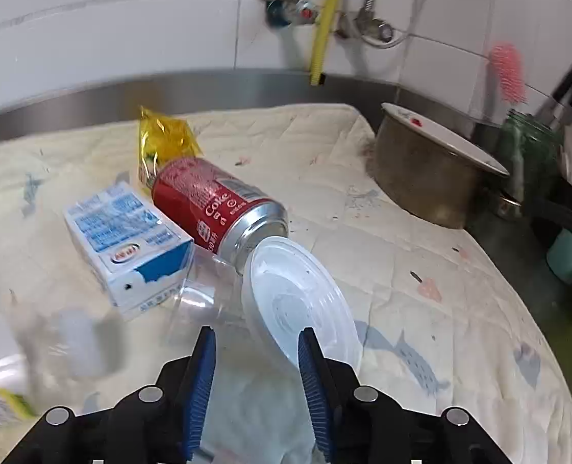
Please report the distance between the lens and the point at (178, 239). [inches] Reply in plain English.
7.6 inches or so.

Camera distance of the point at (419, 157) (inches)? Reply in plain English.
Roughly 12.8 inches.

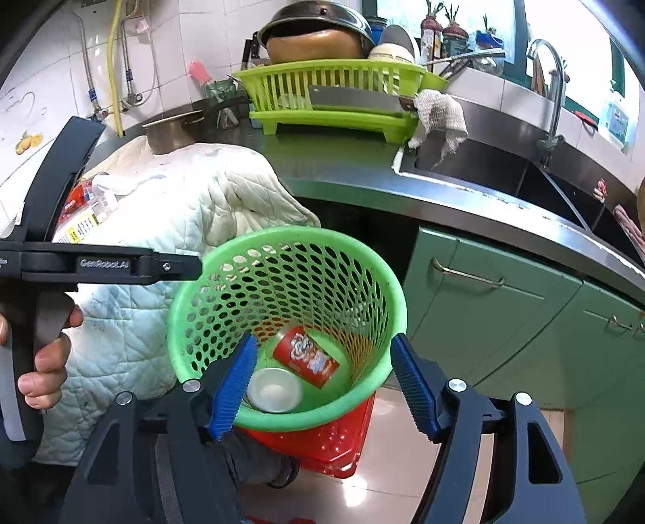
Please report the distance between the lens and the point at (404, 143). [inches] Reply in plain English.
17.6 inches or so.

Camera distance of the point at (439, 172) (inches)? Reply in plain English.
Roughly 15.0 inches.

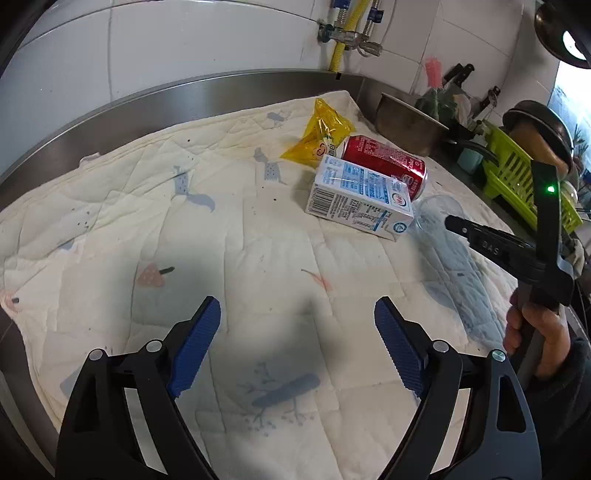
Please report the distance between the lens and the point at (240, 416). [inches] Reply in plain English.
4.2 inches or so.

Camera distance of the point at (377, 91) (inches)? Reply in plain English.
Roughly 21.0 inches.

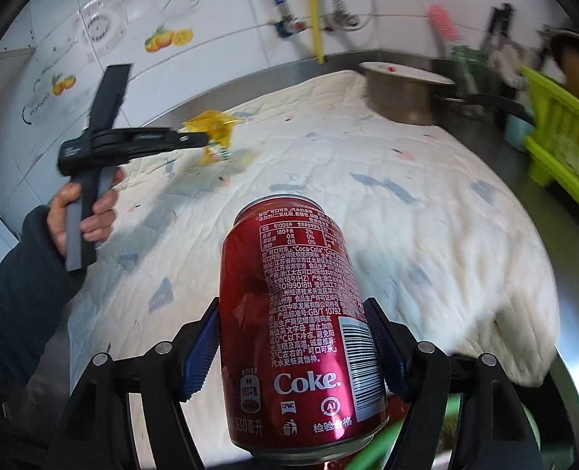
Please report the distance between the lens and the point at (389, 190). [inches] Reply in plain English.
10.1 inches or so.

Camera distance of the point at (478, 212) (inches)? Reply in plain English.
Roughly 7.9 inches.

